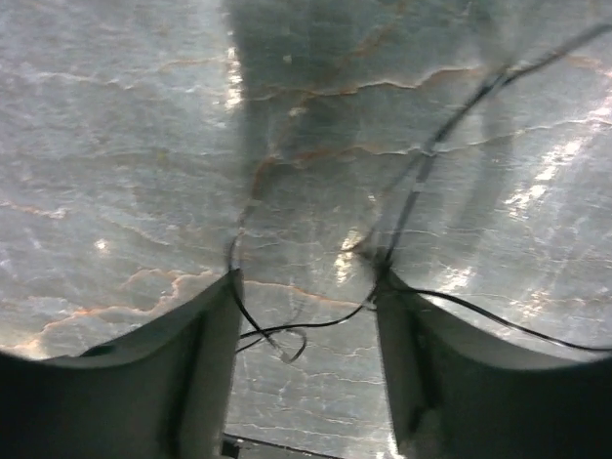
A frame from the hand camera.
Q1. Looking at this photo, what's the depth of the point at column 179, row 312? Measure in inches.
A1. About 4.0in.

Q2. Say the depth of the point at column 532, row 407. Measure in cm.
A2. About 4.9cm.

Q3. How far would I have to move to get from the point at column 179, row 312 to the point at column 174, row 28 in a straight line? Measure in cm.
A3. About 7.4cm.

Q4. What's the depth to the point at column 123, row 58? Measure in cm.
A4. About 10.4cm.

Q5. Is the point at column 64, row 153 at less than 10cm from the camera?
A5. No.

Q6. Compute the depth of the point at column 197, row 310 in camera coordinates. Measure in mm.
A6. About 104mm.

